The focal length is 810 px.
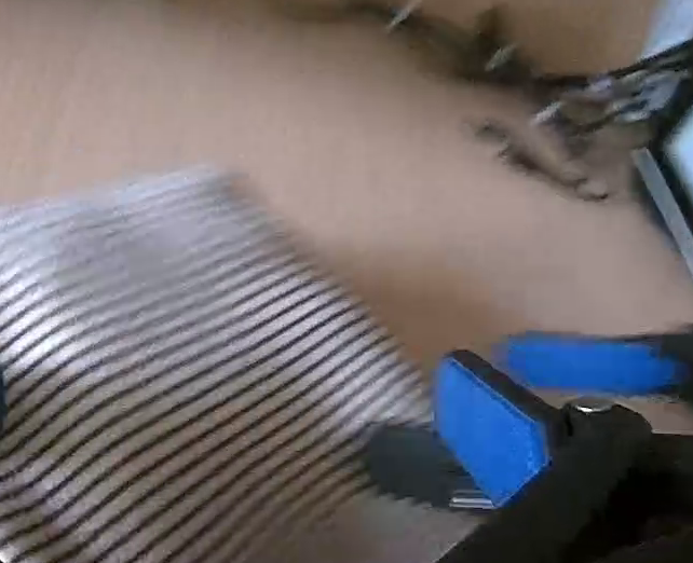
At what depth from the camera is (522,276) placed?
410 millimetres

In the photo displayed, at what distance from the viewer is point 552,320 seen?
0.394m

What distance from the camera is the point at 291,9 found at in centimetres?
46.1

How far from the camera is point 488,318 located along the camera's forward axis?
0.372 metres

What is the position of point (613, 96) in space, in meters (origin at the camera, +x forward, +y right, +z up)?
(0.526, 0.188, 0.121)

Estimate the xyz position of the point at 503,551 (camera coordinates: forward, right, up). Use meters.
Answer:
(0.073, 0.015, -0.026)

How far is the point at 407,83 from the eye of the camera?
1.610ft

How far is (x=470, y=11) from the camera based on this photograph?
49.2 cm

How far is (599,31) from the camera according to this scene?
515mm

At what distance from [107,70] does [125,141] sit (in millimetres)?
53

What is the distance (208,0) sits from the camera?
1.484 feet

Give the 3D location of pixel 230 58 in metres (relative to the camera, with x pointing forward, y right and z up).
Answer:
(0.427, -0.063, 0.122)

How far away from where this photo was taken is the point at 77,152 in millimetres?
321
